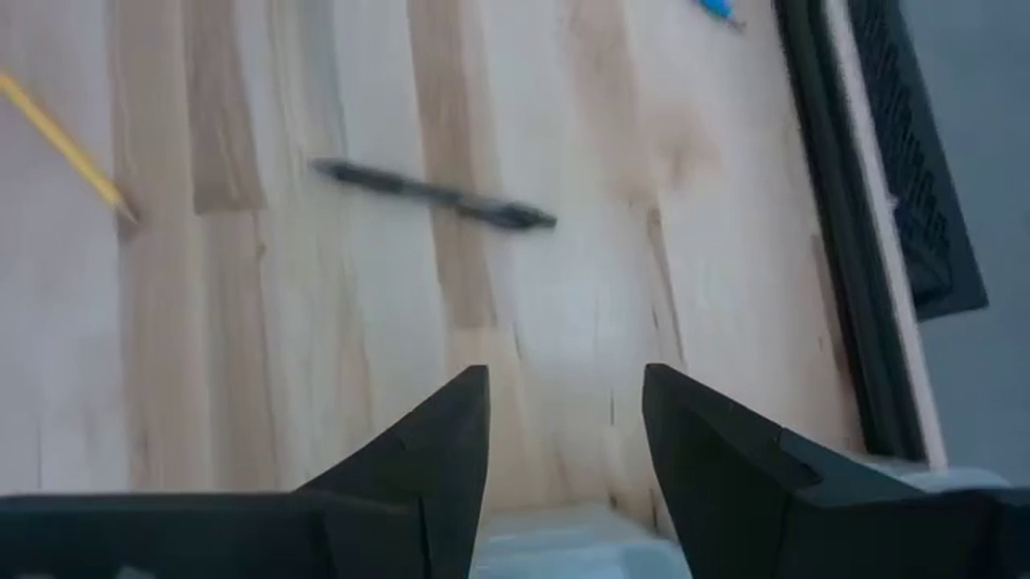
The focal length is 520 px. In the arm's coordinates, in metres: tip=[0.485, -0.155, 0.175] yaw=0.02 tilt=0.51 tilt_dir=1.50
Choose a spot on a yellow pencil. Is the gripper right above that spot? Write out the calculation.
Yellow pencil: pixel (37, 114)
Going straight down, the gripper lands at: (518, 374)
Error right in the picture ≈ -0.273 m
Error up in the picture ≈ 0.141 m
Picture right, in the arm's axes = (cos(yaw), sin(yaw)) = (cos(0.02), sin(0.02)) = (1.000, 0.020)
Picture up, in the arm's axes = (-sin(yaw), cos(yaw)) = (-0.020, 1.000)
Move = error right × picture right + error up × picture up = -0.273 × (1.000, 0.020) + 0.141 × (-0.020, 1.000) = (-0.276, 0.136) m
New position = tip + move = (0.485, -0.155) + (-0.276, 0.136) = (0.209, -0.019) m
Length of the move = √((-0.276)² + 0.136²) = 0.308 m
Lined up (within 0.02 m)? 0.308 ≥ 0.02, so no
